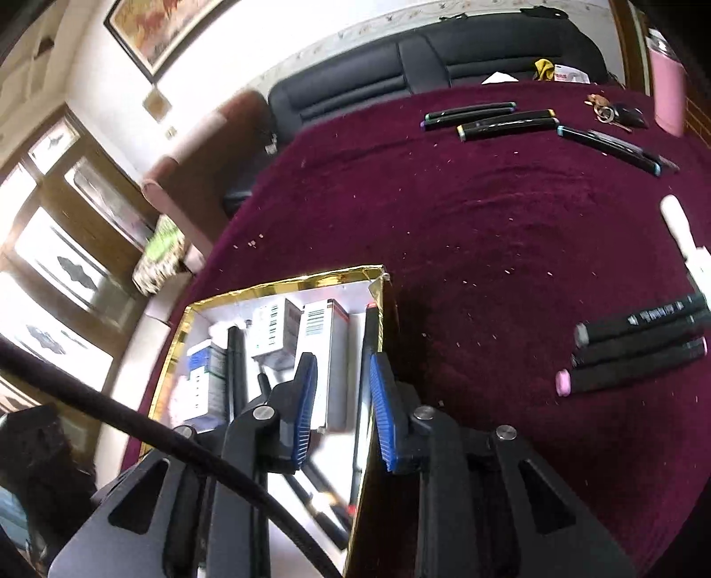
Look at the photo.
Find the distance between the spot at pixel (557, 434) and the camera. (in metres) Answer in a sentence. It's roughly 0.103 m from the lens.
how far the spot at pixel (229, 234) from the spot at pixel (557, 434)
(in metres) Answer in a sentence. The distance is about 0.467 m.
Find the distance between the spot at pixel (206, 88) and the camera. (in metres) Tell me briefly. Estimated at 1.365 m.
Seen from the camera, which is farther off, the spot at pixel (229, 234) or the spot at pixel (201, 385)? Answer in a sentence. The farther one is the spot at pixel (229, 234).
